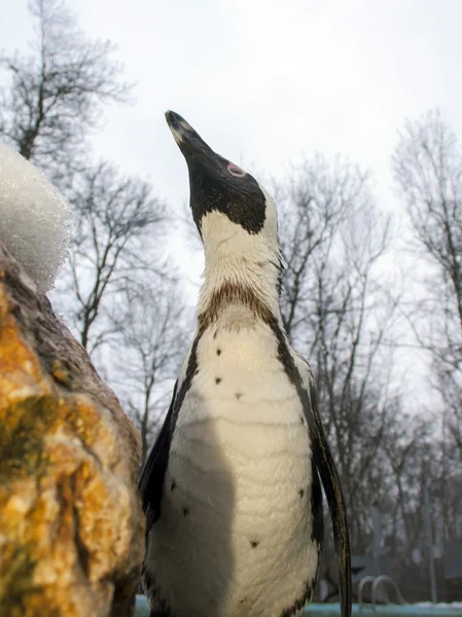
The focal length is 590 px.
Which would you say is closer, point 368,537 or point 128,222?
point 128,222

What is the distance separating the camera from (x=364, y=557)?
10.0m

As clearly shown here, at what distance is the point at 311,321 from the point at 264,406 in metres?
11.7

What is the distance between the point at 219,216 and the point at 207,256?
0.34 feet

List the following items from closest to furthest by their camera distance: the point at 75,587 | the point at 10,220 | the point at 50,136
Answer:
the point at 75,587 < the point at 10,220 < the point at 50,136

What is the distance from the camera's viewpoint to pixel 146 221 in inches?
436

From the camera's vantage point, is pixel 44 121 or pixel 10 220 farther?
pixel 44 121

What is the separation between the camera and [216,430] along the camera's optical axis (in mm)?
1159

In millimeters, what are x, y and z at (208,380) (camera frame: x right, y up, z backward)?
(-48, -153, -1240)

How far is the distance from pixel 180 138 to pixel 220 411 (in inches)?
28.5

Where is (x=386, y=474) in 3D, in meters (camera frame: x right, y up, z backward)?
(5.60, -5.98, -21.20)

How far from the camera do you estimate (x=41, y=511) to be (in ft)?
1.85

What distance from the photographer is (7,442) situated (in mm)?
599

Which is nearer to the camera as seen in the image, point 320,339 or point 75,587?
point 75,587

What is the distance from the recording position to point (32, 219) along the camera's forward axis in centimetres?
92

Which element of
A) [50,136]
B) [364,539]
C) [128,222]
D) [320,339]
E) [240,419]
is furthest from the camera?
[364,539]

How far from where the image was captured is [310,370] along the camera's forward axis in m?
1.43

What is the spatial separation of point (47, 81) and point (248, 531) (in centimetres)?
858

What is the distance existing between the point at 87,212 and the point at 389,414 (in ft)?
36.8

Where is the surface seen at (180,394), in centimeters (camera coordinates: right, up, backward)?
(-11, -20, -134)

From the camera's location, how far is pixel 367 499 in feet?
56.5

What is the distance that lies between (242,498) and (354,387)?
1280cm

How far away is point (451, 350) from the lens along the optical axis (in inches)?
403
